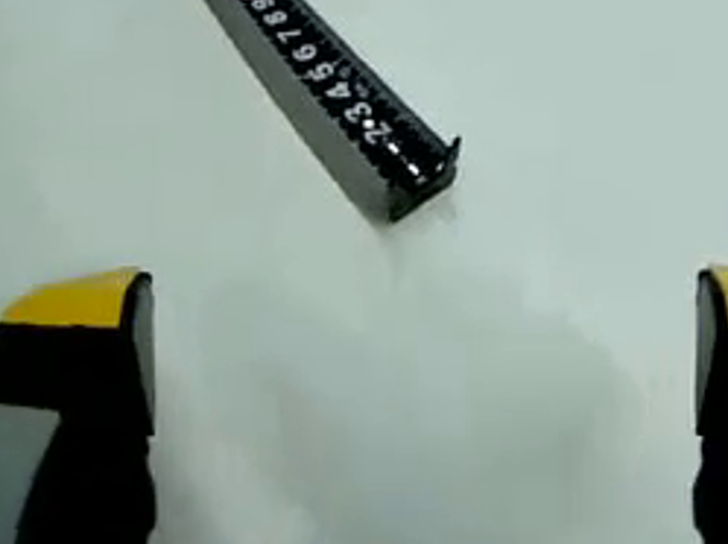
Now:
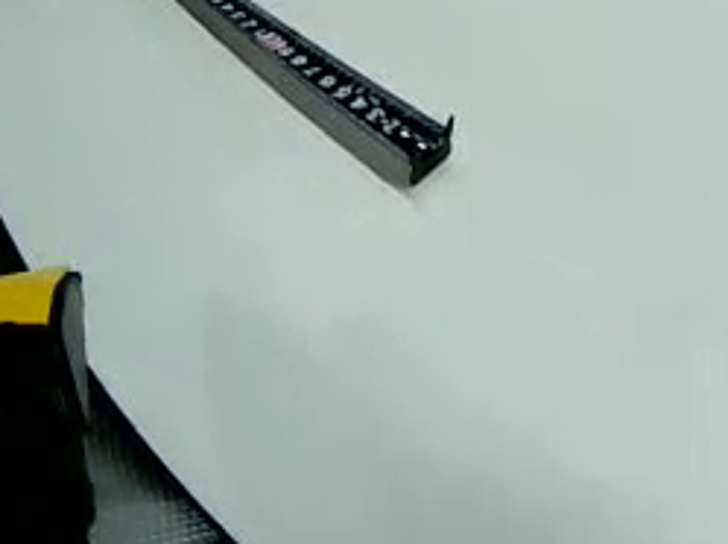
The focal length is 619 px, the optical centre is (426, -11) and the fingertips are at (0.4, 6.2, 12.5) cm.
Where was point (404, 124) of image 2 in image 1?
[395, 132]
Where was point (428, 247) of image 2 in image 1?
[406, 299]
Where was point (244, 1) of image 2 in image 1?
out of view
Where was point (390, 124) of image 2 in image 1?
[376, 128]
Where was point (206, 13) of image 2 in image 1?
out of view
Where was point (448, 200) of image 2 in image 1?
[439, 241]
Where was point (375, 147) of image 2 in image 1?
[354, 160]
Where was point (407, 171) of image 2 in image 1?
[389, 202]
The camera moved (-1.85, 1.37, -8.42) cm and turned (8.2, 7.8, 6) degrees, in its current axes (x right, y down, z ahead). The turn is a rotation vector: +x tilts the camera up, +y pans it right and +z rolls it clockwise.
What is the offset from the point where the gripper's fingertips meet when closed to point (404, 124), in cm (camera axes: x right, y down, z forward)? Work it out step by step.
Match in image 1: (395, 132)
Lens distortion: small
Corrected for the turn = (395, 132) rotated by (-8.2, -7.8, -6) degrees = (327, 239)
Shift in y = 239 - 124 = 115 px
Pixels from centre = 239 - (-11) = 250 px
Depth = (focal length * move down - pixels from centre * move ahead) / shift = (619 * 1.37 - 250 * (-8.42)) / 115 = (848.03 - (-2105)) / 115 = 2953.03 / 115 = 25.7 cm
Right of the camera = (x - centre x) * depth / focal length = (404 - 426) * 25.7 / 619 = -0.9 cm
Down from the camera = (y - centre y) * depth / focal length = (124 - (-11)) * 25.7 / 619 = 5.6 cm
From the fingertips = (right, down, depth) - fingertips = (-0.9, 5.6, 25.7) - (0.4, 6.2, 12.5) = (-1.3, -0.6, 13.2) cm
Between the fingers? no
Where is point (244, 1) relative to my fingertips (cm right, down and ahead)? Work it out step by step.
Match in image 1: out of view, so can't triangulate
Depth ≈ 32.2 cm
Right of the camera ≈ -9.8 cm
Down from the camera ≈ 0.6 cm
From the fingertips = (right, down, depth) - fingertips = (-9.8, 0.6, 32.2) - (0.4, 6.2, 12.5) = (-10.2, -5.6, 19.7) cm
Between the fingers? no
